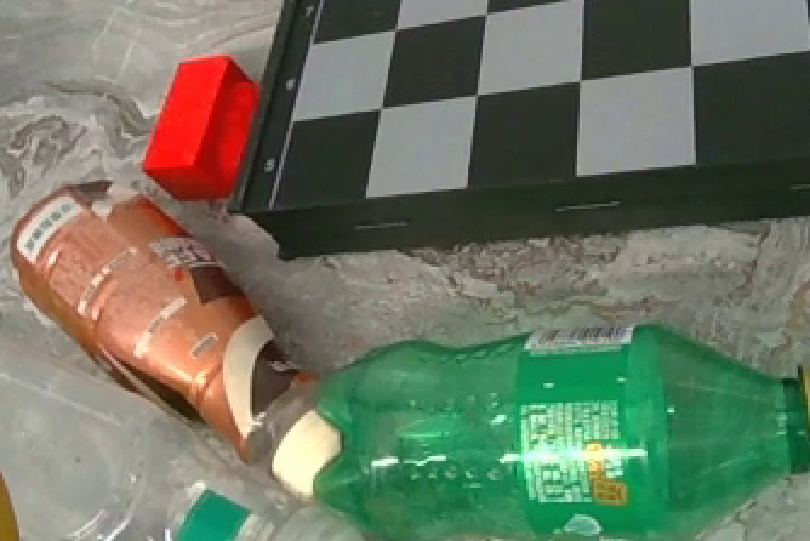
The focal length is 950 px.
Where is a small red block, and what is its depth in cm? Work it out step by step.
Pixel: (200, 141)
Edges: (180, 196), (228, 59)
Size in pixels = √((228 − 180)² + (196 − 59)²) = 145 px
Physical size ≈ 6.6 cm
Distance = focal length × physical size / size in pixels = 950 × 6.6 / 145 = 43.2 cm
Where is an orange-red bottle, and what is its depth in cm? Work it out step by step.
Pixel: (107, 263)
Edges: (113, 372), (214, 260)
Size in pixels = √((214 − 113)² + (372 − 260)²) = 151 px
Physical size ≈ 5.2 cm
Distance = focal length × physical size / size in pixels = 950 × 5.2 / 151 = 32.7 cm
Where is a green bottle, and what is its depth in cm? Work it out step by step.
Pixel: (592, 433)
Edges: (576, 331), (578, 540)
Size in pixels = √((578 − 576)² + (540 − 331)²) = 209 px
Physical size ≈ 5.6 cm
Distance = focal length × physical size / size in pixels = 950 × 5.6 / 209 = 25.5 cm
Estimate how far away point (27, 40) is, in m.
0.559
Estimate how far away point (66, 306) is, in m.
0.350
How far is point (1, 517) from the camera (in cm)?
9.3
